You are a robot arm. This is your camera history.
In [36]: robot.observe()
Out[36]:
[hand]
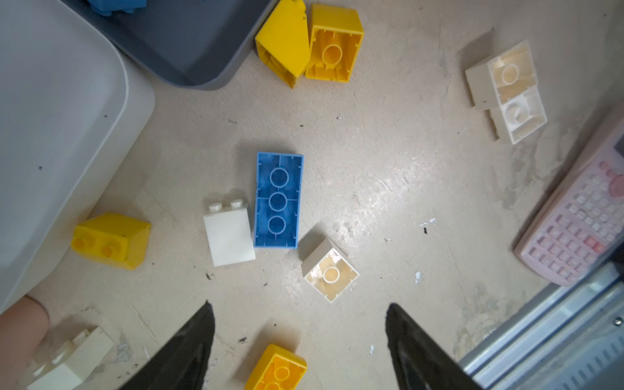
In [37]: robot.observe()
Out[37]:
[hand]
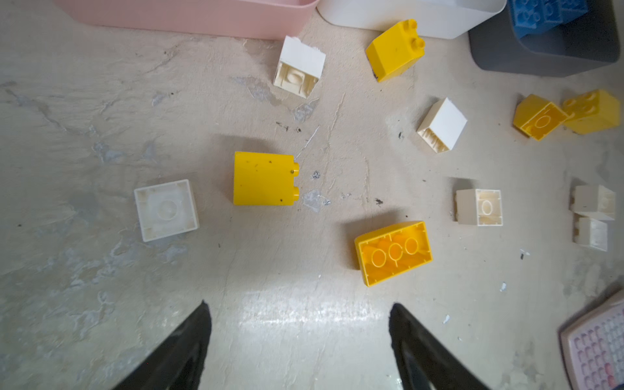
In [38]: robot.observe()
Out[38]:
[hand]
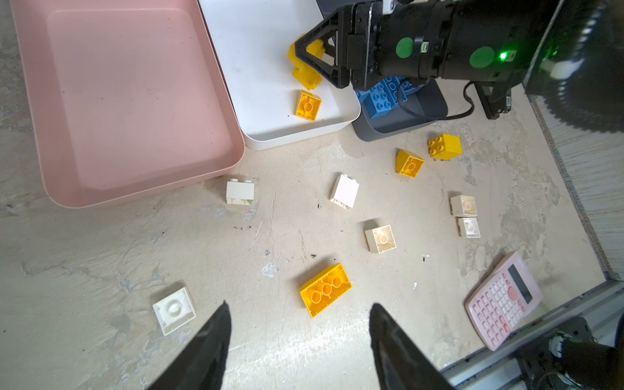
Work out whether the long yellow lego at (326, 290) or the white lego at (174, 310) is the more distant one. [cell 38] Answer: the long yellow lego
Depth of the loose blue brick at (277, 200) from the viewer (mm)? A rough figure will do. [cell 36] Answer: 157 mm
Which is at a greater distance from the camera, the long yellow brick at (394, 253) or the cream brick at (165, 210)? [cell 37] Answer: the long yellow brick
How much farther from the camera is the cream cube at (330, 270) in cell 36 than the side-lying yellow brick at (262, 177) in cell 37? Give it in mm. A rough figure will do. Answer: 28 mm
